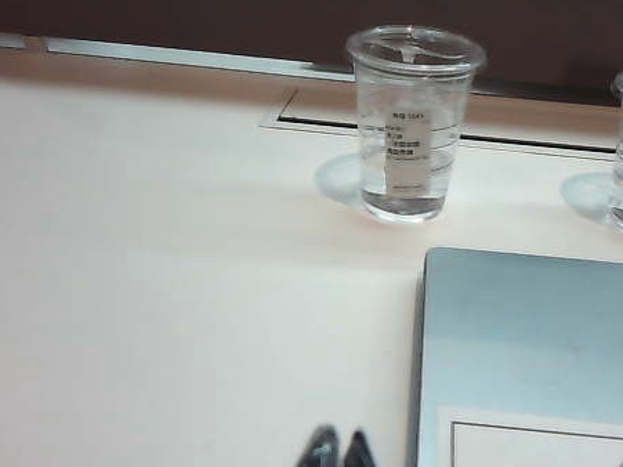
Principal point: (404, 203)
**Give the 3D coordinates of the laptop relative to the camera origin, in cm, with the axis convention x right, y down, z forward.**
11.1, 7.1, 33.1

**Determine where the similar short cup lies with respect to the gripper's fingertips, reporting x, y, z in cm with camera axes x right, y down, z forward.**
1.4, -8.8, 31.9

